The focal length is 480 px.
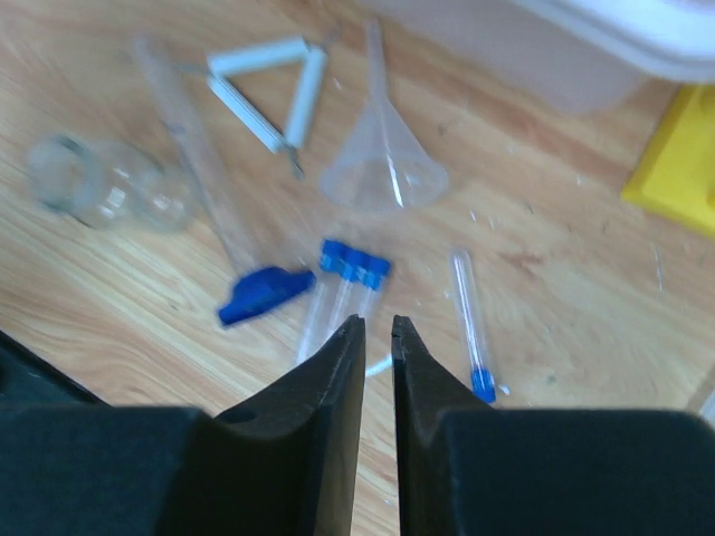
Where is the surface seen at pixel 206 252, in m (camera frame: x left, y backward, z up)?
(0.089, -0.292, 0.009)

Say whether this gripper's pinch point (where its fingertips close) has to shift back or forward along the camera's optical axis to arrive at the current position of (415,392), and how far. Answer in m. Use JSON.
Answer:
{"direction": "back", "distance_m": 0.063}

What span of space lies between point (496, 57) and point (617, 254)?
0.119 m

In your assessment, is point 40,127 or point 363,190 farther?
point 40,127

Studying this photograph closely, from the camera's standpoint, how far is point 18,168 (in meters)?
0.318

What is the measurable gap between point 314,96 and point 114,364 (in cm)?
20.2

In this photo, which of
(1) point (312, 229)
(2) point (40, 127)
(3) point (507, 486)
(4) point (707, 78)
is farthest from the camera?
(2) point (40, 127)

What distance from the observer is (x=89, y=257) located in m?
0.309

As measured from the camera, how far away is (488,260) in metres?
0.258

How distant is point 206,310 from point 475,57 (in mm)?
210

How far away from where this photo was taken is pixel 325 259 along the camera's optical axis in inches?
10.48

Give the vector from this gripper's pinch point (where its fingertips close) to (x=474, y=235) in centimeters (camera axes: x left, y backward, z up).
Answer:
(-5.7, -11.0, 3.7)

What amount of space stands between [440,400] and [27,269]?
0.324 meters

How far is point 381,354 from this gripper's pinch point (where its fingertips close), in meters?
0.126

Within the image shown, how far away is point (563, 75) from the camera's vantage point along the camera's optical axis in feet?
0.673

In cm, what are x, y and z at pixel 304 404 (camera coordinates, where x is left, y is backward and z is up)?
(0.9, -8.1, -2.3)

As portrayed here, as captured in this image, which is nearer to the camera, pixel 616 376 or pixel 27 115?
pixel 616 376

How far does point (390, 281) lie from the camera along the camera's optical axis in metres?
0.269

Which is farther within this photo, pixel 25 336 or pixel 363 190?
pixel 25 336

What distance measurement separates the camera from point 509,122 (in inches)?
9.98

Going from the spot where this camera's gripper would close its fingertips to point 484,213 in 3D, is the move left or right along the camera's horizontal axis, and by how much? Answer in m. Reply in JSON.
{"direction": "right", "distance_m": 0.063}

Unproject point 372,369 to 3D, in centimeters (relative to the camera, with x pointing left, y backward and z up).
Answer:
(-0.9, -27.2, -5.7)

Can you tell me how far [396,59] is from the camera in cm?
26.6

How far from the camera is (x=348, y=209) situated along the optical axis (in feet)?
0.896

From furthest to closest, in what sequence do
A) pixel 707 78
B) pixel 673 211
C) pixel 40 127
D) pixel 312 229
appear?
1. pixel 40 127
2. pixel 312 229
3. pixel 673 211
4. pixel 707 78

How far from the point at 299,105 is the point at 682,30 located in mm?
198
